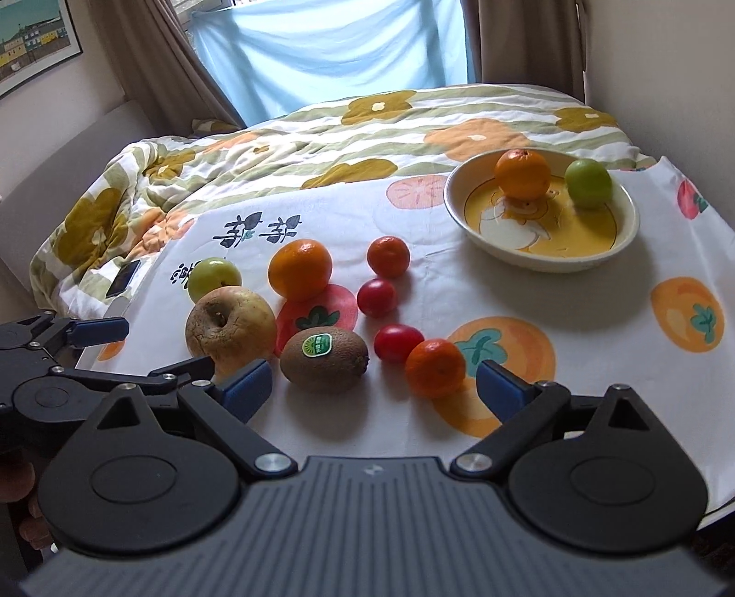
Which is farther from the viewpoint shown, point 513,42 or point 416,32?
point 416,32

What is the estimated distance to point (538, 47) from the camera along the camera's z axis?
42.17 inches

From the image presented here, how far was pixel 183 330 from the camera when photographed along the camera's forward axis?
315mm

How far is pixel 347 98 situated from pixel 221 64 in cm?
76.6

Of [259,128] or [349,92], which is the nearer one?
[259,128]

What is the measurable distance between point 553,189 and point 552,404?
0.335m

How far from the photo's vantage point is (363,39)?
1280 mm

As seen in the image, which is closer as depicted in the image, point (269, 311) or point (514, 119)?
point (269, 311)

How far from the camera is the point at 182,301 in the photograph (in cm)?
34.8

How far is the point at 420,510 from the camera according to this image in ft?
0.149

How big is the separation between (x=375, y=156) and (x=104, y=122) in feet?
4.285

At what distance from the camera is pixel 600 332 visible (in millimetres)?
219

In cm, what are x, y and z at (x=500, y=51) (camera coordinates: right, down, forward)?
(54.2, -98.3, 112.2)

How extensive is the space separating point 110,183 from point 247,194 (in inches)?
19.04

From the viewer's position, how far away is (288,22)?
3.992ft

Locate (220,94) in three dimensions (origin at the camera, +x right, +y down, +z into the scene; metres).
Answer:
(-0.776, -0.975, 1.436)

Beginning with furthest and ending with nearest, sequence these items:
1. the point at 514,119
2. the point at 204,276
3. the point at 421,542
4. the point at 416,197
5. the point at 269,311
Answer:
the point at 514,119, the point at 416,197, the point at 204,276, the point at 269,311, the point at 421,542

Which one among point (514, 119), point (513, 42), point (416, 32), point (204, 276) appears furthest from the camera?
point (416, 32)

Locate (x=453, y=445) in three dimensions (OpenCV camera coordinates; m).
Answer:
(0.051, 0.100, 0.194)

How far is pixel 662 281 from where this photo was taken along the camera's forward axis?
0.229m

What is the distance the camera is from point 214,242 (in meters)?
0.416

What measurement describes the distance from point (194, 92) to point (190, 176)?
2.402 feet

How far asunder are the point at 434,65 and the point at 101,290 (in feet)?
5.252
